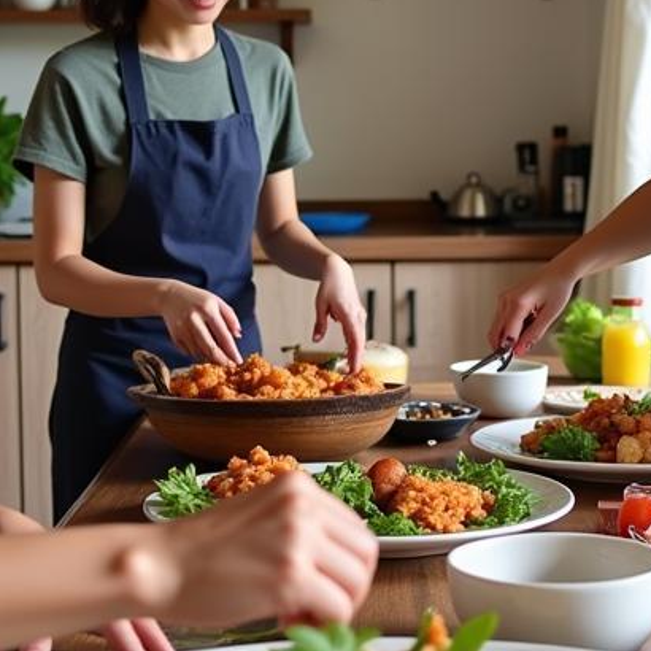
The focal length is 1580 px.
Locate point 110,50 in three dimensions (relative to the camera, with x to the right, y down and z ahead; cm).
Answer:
(-36, -46, 264)

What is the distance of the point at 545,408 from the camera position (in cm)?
215

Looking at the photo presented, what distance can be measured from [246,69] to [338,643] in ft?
6.90

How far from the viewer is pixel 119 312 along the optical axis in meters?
2.28

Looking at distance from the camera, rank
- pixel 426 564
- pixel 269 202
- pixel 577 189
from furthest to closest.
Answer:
pixel 577 189, pixel 269 202, pixel 426 564

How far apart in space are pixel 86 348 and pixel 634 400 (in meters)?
1.01

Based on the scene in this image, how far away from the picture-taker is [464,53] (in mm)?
5187

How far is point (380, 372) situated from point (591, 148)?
2.89 m

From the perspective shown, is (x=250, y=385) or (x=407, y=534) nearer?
(x=407, y=534)

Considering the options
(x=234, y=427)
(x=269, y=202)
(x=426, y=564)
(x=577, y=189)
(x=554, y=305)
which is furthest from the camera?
(x=577, y=189)

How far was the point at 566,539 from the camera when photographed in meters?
1.23

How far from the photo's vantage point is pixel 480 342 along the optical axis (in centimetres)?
461

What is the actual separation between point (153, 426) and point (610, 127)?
2.46 meters

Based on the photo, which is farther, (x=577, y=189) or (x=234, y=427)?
(x=577, y=189)

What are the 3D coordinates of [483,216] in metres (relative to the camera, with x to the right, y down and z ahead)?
(0.50, -0.34, 4.96)

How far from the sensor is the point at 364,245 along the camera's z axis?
4.51m

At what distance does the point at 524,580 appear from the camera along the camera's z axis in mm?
1216

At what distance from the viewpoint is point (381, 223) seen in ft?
16.8

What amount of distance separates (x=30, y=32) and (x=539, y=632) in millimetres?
4297

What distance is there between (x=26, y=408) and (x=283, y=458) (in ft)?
9.94

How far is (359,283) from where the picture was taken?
4.55 metres

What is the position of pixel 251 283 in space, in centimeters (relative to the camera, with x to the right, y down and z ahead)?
(-13, -7, 277)
